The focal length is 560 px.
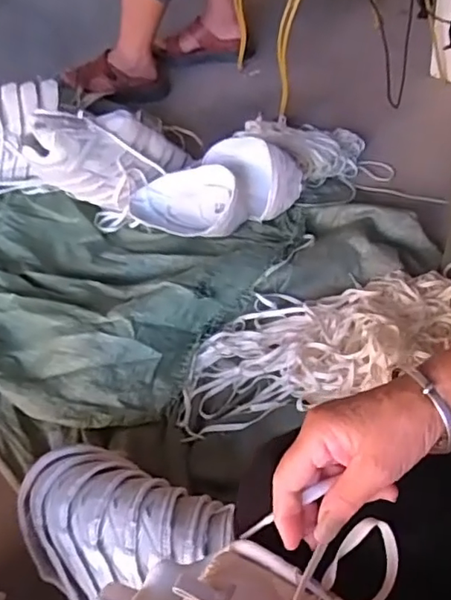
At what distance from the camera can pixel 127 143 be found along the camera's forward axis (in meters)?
1.263

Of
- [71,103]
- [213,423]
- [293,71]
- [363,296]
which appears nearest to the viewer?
[213,423]

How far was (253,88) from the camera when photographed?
1757 millimetres

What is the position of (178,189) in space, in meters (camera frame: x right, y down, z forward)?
(-0.088, -0.226, 1.239)

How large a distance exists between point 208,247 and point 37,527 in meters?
0.626

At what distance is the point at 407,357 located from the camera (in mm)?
788

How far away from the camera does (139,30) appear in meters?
1.560

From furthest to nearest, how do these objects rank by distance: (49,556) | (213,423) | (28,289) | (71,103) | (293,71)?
(71,103) → (293,71) → (28,289) → (213,423) → (49,556)

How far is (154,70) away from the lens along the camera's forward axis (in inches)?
66.64

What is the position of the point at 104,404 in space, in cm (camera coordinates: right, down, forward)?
(-18.3, 16.9, 92.6)

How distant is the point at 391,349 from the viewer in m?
0.803

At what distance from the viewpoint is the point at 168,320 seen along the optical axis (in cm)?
98.1

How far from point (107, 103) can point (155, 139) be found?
0.369m

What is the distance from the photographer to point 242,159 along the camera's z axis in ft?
4.139

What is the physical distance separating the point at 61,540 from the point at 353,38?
1.271 metres

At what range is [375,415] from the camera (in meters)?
0.321

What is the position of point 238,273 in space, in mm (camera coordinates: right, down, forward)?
(31, -45, 1045)

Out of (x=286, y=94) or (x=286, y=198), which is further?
(x=286, y=94)

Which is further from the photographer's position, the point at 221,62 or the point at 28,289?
the point at 221,62

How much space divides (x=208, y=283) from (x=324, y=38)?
2.522ft

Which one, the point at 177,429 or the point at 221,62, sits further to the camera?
the point at 221,62

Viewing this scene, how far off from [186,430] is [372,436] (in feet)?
1.940

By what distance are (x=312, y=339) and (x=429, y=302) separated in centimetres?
21.3
